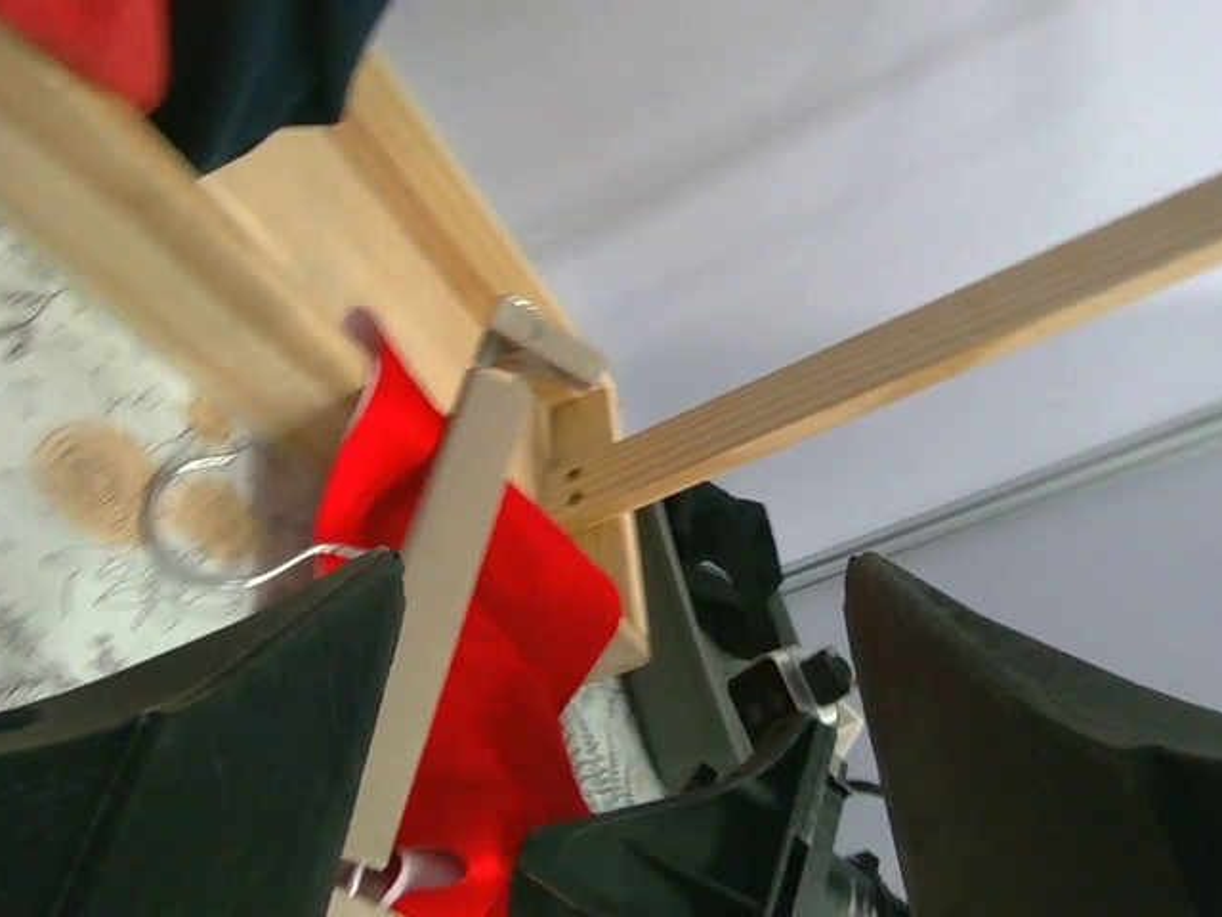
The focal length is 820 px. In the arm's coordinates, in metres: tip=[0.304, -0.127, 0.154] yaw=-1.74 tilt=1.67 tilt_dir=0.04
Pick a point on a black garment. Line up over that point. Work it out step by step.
Black garment: at (266, 52)
Going straight down, the gripper lands at: (27, 779)
Gap right in the picture ≈ -0.099 m (measured parallel to the ground, though from here the point appears right of the landing spot)
Gap up in the picture ≈ 0.159 m
Picture right, in the arm's axes = (cos(yaw), sin(yaw)) = (cos(-1.74), sin(-1.74)) = (-0.168, -0.986)
Picture up, in the arm's axes = (-sin(yaw), cos(yaw)) = (0.986, -0.168)
Move = gap right × picture right + gap up × picture up = -0.099 × (-0.168, -0.986) + 0.159 × (0.986, -0.168) = (0.173, 0.071) m
New position = tip + move = (0.304, -0.127) + (0.173, 0.071) = (0.477, -0.056) m
Length of the move = √(0.173² + 0.071²) = 0.187 m
Already lined up (within 0.02 m)? 0.187 ≥ 0.02, so no
